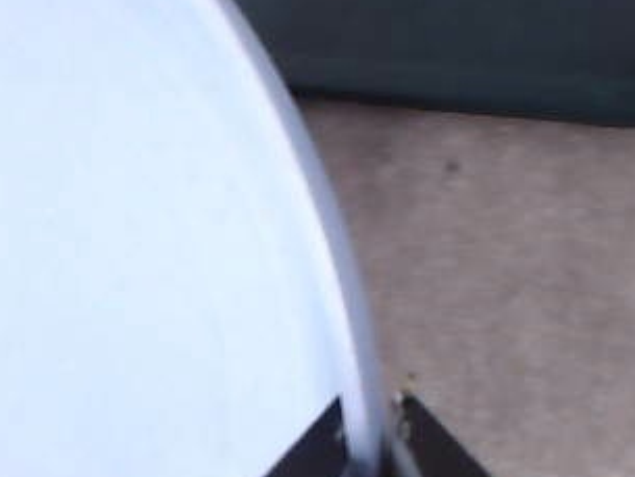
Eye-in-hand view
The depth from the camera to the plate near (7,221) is 19.5 centimeters.
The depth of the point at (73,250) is 18.6 centimeters.
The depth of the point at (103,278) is 18.4 centimeters.
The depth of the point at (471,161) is 29.5 centimeters.
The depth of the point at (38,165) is 18.5 centimeters.
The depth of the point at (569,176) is 27.9 centimeters.
